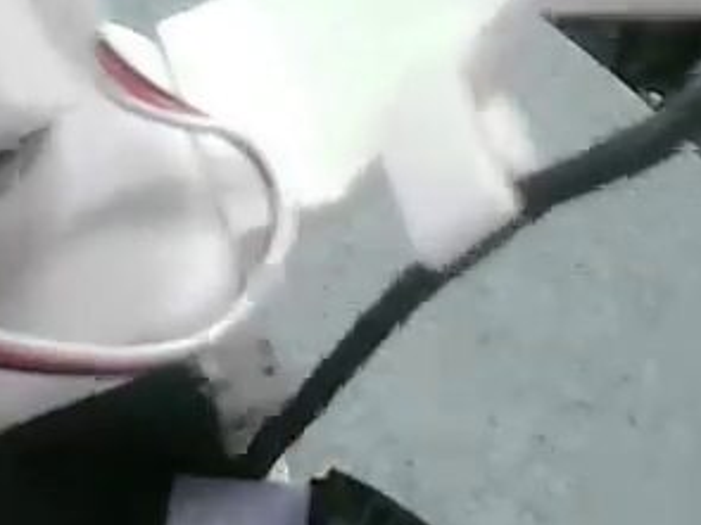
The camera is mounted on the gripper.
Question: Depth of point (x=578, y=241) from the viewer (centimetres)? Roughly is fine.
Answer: Estimated at 48 cm.

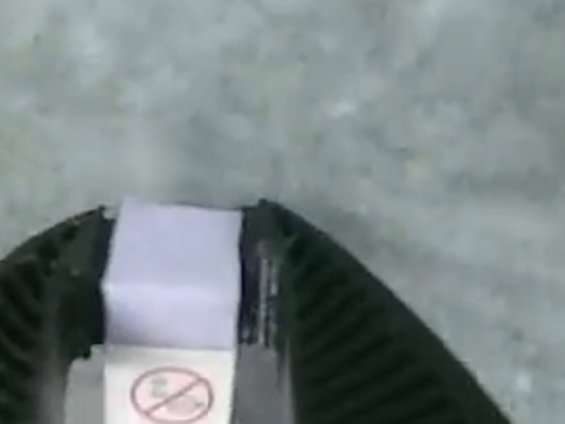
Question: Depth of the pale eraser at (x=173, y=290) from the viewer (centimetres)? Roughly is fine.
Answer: Estimated at 12 cm.

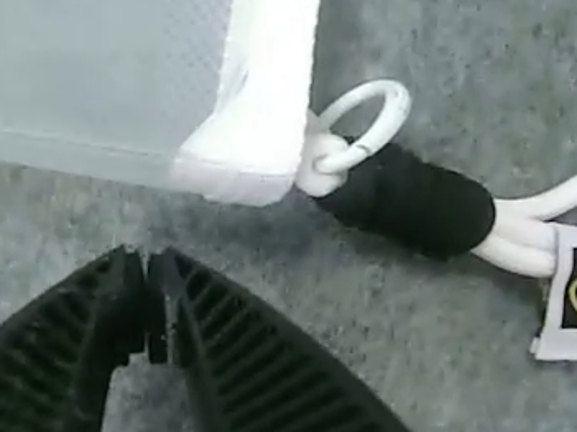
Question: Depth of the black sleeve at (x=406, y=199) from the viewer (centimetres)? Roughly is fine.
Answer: Estimated at 14 cm.

